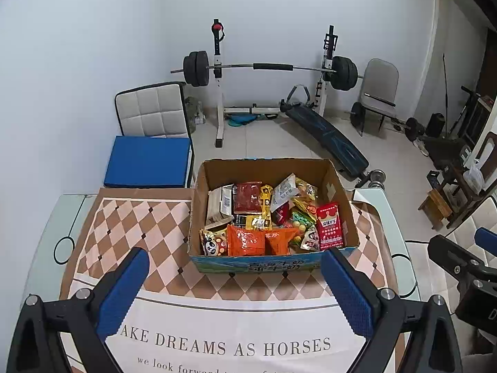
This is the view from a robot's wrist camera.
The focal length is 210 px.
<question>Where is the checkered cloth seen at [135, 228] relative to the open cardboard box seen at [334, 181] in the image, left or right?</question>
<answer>left</answer>
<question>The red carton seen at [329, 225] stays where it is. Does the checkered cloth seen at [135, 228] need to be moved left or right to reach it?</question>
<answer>right</answer>
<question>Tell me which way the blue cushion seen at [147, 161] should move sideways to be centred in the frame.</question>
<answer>right</answer>
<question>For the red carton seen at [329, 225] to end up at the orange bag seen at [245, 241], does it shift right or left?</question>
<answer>left</answer>
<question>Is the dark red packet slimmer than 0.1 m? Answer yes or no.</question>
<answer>yes</answer>
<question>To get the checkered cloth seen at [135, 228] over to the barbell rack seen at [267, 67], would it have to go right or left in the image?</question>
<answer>right</answer>
